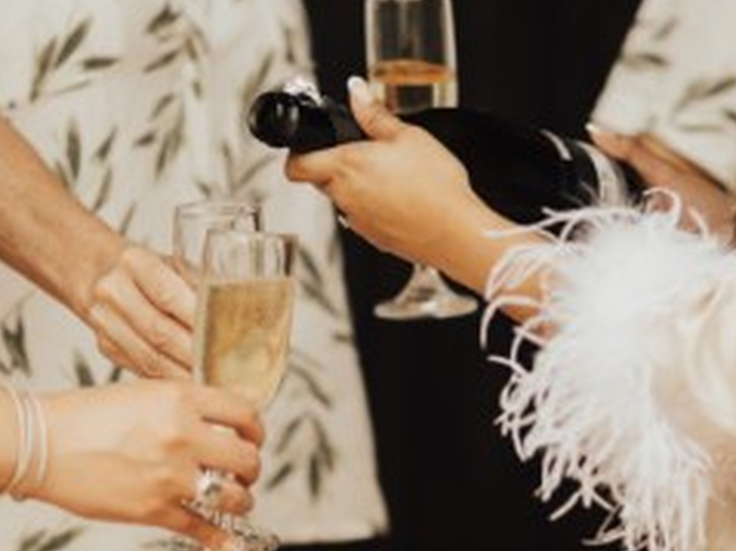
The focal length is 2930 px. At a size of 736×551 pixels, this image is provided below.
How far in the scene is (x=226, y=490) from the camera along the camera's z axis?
2313 millimetres

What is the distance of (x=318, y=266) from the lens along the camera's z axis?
3315 millimetres

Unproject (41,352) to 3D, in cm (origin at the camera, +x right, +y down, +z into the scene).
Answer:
(-34, 8, 306)

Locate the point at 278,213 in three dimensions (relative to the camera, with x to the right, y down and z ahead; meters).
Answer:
(-0.10, -0.07, 3.31)

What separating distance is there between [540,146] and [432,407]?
6.77ft

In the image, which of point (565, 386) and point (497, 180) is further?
point (497, 180)

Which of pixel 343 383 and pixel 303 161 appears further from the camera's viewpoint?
pixel 343 383

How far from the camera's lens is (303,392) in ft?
10.7

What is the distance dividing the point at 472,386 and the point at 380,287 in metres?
0.23

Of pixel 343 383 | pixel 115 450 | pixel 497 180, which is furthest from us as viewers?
pixel 343 383

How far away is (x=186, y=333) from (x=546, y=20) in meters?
2.04

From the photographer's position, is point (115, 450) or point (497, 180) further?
point (497, 180)

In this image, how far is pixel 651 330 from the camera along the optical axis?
2.18 metres

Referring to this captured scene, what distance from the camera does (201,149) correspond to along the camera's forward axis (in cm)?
313

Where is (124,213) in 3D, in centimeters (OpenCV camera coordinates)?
(-26, -6, 308)

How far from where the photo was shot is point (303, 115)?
7.91ft

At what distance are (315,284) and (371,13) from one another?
48cm

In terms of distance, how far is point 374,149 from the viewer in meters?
2.37

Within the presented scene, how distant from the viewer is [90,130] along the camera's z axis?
10.1 feet

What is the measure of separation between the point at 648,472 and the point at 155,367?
62cm

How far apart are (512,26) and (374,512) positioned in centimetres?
141

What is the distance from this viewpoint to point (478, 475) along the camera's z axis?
182 inches

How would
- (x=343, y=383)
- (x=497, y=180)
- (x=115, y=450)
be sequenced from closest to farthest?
(x=115, y=450) → (x=497, y=180) → (x=343, y=383)
